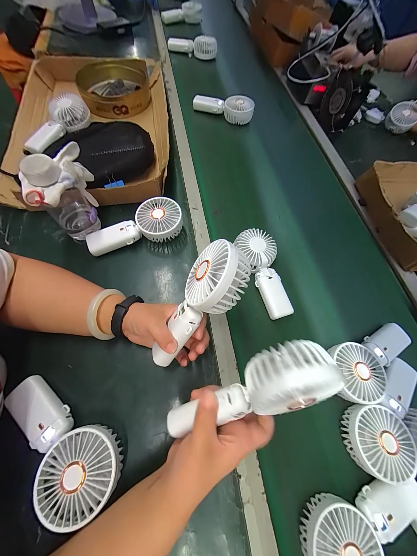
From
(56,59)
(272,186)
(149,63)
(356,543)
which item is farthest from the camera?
(272,186)

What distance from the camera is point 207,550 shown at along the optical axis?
0.784 ft

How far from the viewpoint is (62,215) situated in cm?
35.9

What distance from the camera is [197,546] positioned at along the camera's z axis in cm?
24.0

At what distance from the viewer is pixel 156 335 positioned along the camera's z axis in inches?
9.76

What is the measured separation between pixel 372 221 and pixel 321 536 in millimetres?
591

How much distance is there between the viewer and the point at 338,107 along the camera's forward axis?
61.9cm

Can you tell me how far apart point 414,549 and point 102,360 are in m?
0.50

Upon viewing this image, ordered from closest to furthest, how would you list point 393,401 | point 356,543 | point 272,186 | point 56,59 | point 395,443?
point 356,543 → point 395,443 → point 393,401 → point 56,59 → point 272,186

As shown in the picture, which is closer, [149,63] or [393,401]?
[393,401]

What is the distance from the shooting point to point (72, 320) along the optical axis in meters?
0.29

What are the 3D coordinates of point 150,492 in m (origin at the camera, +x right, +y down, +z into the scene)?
(-0.060, 0.220, 0.204)

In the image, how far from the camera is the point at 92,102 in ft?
1.62

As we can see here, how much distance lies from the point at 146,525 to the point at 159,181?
1.601ft

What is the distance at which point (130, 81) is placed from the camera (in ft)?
1.86

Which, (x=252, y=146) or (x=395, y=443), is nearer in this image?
(x=395, y=443)

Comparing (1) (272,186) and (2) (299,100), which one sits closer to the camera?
(2) (299,100)

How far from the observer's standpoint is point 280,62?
794mm

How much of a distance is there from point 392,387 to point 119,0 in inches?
52.44

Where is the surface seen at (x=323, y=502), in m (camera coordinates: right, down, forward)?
(0.150, 0.291, 0.259)

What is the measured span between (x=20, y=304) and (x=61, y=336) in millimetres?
71

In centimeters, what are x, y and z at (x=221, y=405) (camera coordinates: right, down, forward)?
(1.3, 12.7, 19.8)

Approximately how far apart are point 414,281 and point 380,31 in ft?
2.32
